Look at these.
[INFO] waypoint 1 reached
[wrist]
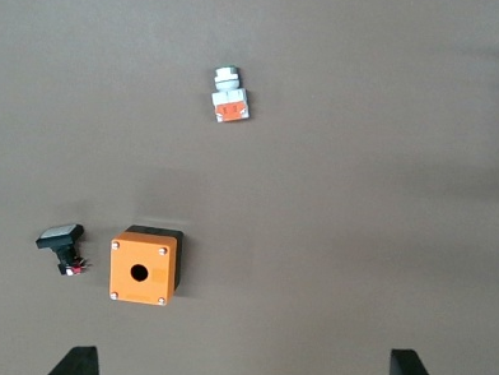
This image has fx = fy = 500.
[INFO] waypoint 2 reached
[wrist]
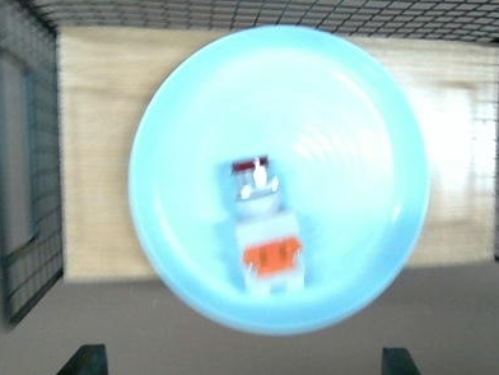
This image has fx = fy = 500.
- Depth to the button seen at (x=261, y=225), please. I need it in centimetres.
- about 28.4 centimeters
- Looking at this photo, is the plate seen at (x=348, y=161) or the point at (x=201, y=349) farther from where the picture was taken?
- the point at (x=201, y=349)
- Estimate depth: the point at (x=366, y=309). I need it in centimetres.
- about 49.6 centimeters
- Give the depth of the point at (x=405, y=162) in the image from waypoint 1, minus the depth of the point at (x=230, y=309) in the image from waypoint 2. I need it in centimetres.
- 29.8 centimeters
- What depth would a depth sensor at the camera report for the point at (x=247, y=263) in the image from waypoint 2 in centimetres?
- about 28.4 centimeters
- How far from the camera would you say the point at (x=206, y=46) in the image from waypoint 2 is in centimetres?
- about 28.5 centimeters
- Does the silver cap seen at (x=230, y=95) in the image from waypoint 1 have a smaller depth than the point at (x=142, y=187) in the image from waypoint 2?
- nope
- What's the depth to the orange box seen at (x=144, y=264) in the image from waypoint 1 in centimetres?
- about 59.7 centimeters
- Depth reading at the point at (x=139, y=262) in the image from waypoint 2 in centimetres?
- about 30.7 centimeters
